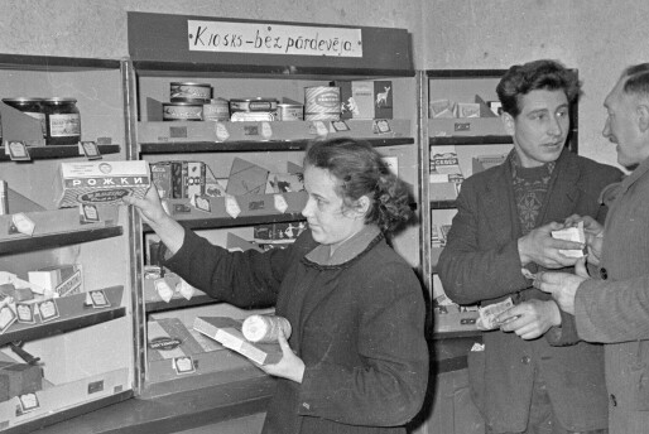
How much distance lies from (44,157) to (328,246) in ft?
3.58

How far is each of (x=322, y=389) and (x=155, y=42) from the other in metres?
1.64

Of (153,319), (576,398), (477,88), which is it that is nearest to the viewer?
(576,398)

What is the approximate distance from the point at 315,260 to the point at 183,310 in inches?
60.7

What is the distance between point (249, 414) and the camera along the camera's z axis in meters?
3.58

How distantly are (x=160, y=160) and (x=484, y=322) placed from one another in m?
1.51

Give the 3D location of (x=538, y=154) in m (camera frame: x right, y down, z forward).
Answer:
(0.77, -0.23, 3.45)

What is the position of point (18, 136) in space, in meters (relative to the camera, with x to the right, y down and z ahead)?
(-1.04, -0.27, 3.28)

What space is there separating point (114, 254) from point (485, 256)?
4.40 feet

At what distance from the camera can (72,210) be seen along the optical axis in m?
3.32

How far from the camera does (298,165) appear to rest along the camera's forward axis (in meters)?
4.34

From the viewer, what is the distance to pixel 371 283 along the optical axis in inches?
105

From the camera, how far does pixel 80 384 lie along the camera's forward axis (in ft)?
11.0

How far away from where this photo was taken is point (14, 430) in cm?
310

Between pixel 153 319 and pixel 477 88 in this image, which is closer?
pixel 153 319

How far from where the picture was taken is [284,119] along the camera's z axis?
4013 mm

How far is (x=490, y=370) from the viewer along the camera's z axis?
135 inches

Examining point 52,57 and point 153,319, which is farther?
point 153,319

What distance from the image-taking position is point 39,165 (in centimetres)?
357

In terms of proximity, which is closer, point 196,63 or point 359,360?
point 359,360

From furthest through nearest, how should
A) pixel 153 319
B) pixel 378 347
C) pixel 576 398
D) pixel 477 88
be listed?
pixel 477 88 → pixel 153 319 → pixel 576 398 → pixel 378 347

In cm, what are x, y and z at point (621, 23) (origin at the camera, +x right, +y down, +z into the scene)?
(135, -88, 432)

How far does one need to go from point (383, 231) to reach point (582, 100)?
2089 mm
